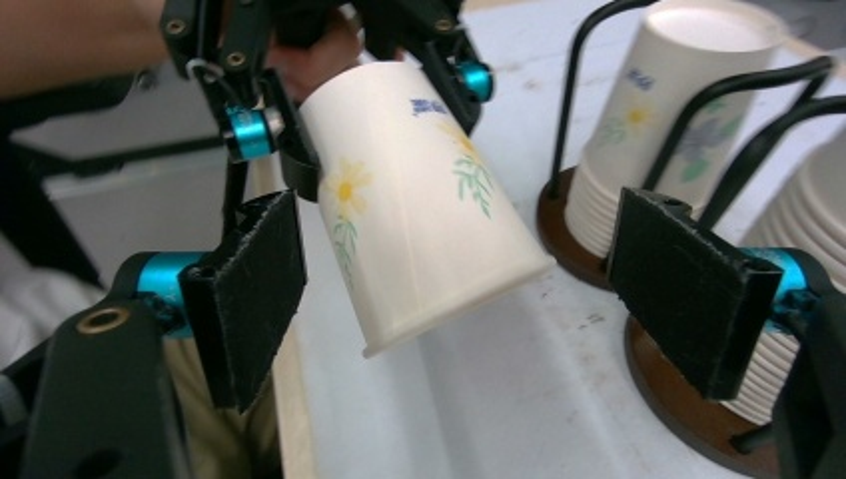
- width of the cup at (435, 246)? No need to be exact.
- The width across the cup at (435, 246) works out to 5 cm.
